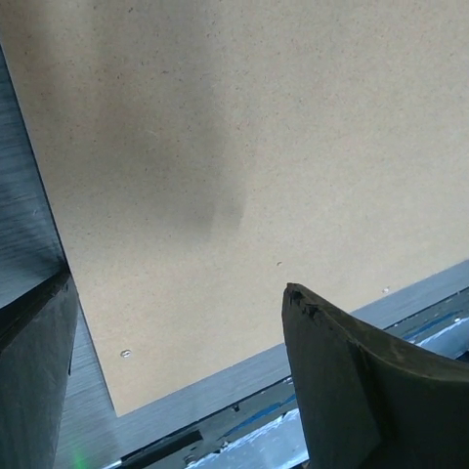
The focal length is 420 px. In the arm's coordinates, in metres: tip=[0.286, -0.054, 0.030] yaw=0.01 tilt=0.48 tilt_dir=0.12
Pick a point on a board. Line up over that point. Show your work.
Board: at (364, 119)
Where the gripper would land: (163, 254)
Offset right in the image ≈ 0.083 m
Offset up in the image ≈ 0.036 m
Image right, in the arm's axes = (cos(yaw), sin(yaw)) = (cos(0.01), sin(0.01)) = (1.000, 0.010)
Image up, in the arm's axes = (-sin(yaw), cos(yaw)) = (-0.010, 1.000)
Move = offset right × image right + offset up × image up = 0.083 × (1.000, 0.010) + 0.036 × (-0.010, 1.000) = (0.083, 0.037) m
New position = tip + move = (0.286, -0.054) + (0.083, 0.037) = (0.369, -0.017) m
Distance to move = √(0.083² + 0.037²) = 0.091 m
Already lined up (within 0.02 m)? 0.091 ≥ 0.02, so no
